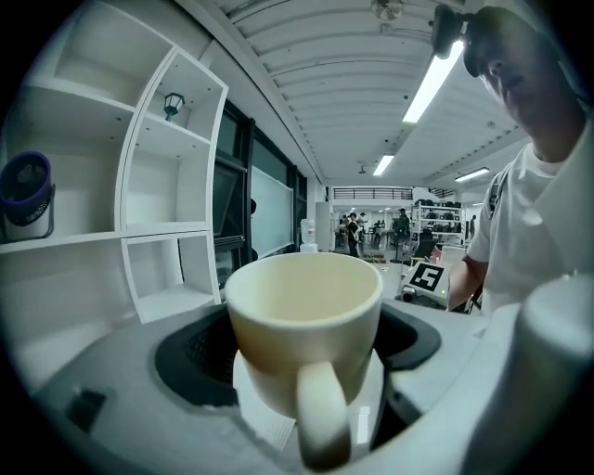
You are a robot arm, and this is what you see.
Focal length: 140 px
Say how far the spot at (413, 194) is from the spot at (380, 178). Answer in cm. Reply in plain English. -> The straight-line distance between the spot at (413, 194) and the spot at (380, 178) is 124.8 cm.
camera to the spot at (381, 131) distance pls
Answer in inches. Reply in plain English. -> The spot at (381, 131) sits 74.3 in from the camera.
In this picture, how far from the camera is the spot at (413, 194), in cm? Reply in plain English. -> The distance from the camera to the spot at (413, 194) is 371.5 cm.
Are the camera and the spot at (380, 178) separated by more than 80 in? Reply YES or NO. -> YES
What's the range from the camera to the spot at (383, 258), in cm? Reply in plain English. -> From where the picture was taken, the spot at (383, 258) is about 395.2 cm away.
